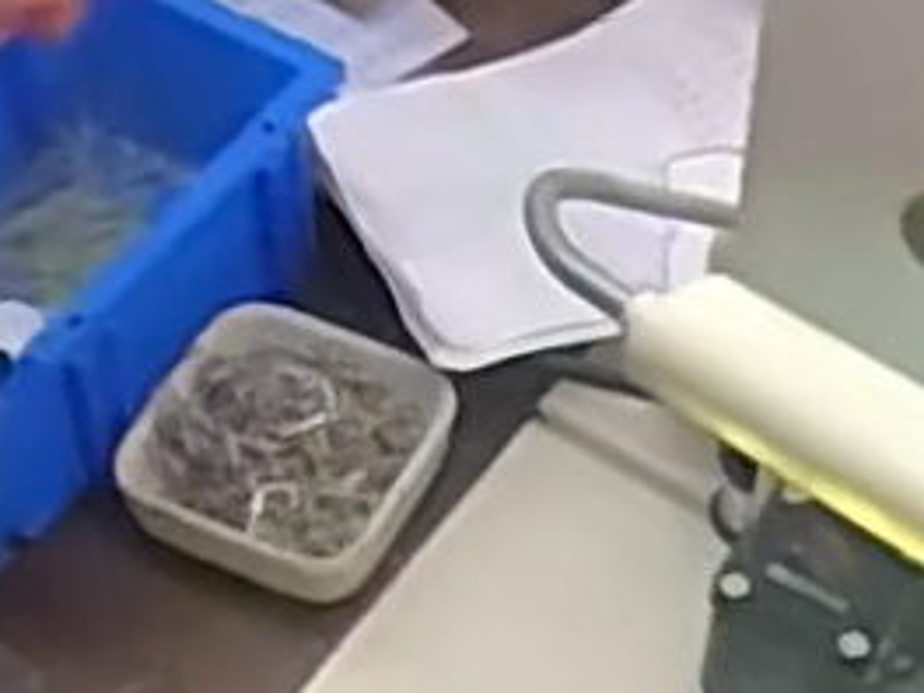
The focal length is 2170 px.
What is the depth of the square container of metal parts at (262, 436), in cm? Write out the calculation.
Endpoints: (158, 385), (415, 515)
True size ≈ 8.6 cm
Size in pixels = √((415 − 158)² + (515 − 385)²) = 288 px
Distance from the camera = focal length × true size / size in pixels = 2170 × 8.6 / 288 = 64.8 cm
